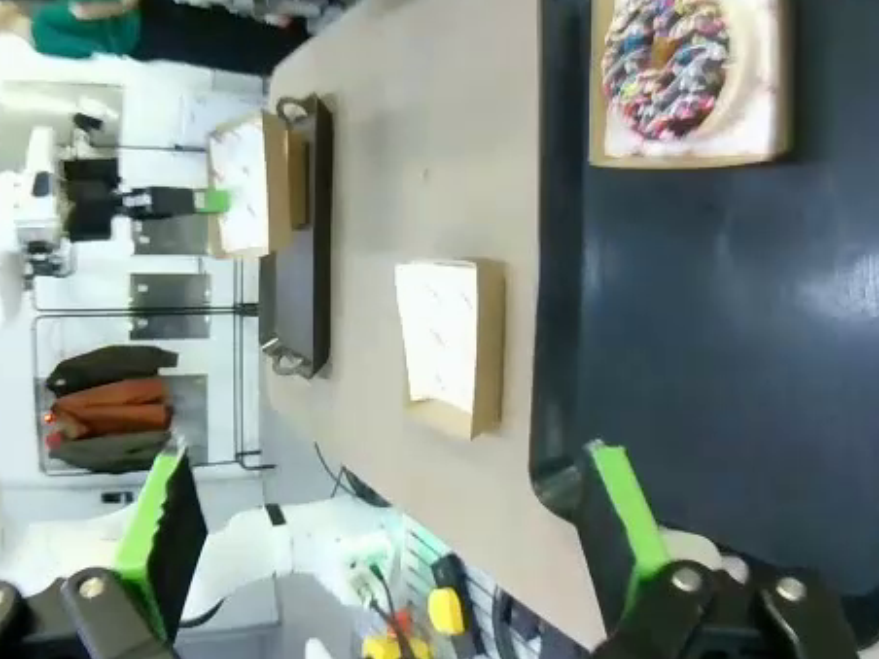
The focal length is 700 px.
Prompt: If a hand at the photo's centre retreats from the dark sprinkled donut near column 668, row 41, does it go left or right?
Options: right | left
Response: left

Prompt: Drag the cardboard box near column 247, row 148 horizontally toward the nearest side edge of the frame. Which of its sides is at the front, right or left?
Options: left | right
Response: left

